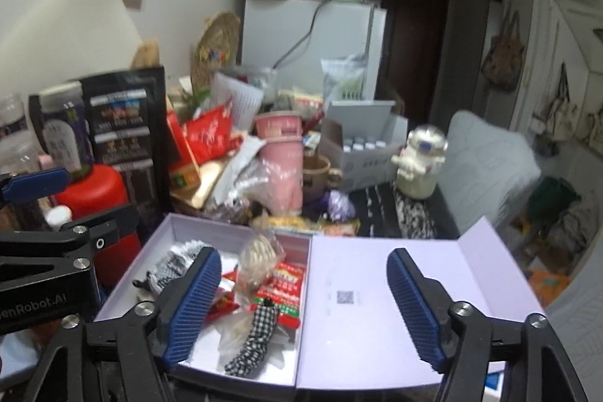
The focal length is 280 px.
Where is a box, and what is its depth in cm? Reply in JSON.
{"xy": [369, 119], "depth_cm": 66.4}
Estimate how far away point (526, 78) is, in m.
1.33
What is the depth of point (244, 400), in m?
0.22
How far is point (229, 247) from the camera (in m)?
0.41
